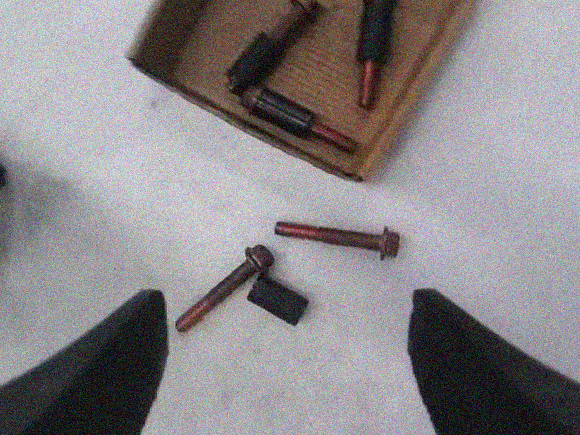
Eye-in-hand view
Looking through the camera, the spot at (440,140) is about 11 inches away.
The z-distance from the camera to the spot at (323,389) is 11 inches.
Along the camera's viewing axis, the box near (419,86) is 10 inches out.
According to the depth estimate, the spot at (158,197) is 12 inches from the camera.
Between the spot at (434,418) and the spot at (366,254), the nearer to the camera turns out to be the spot at (434,418).
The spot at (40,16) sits 12 inches from the camera.
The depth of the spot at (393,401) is 11 inches.
